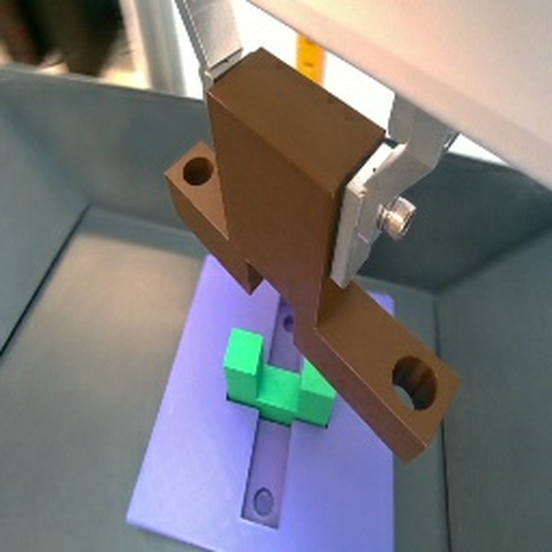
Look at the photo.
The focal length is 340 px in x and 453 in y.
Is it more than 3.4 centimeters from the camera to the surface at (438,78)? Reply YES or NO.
YES
